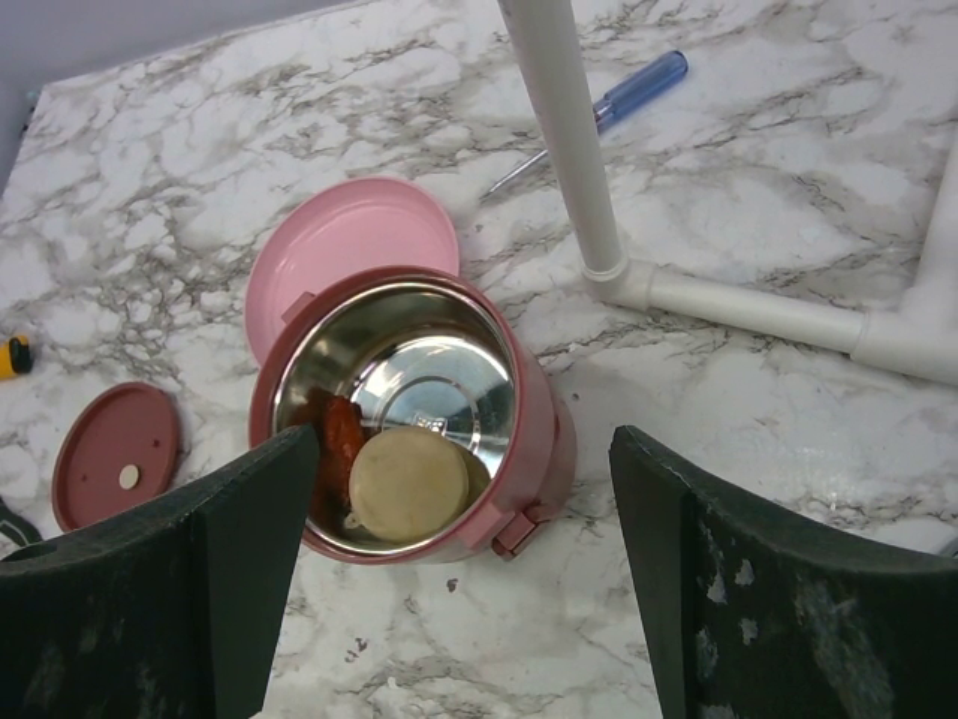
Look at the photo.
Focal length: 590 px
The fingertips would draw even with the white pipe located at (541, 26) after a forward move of 14.7 centimeters.
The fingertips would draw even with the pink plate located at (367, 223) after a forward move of 34.7 centimeters.
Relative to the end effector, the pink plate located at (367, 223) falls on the left.
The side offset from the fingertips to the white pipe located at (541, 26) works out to 2.7 centimeters to the right.
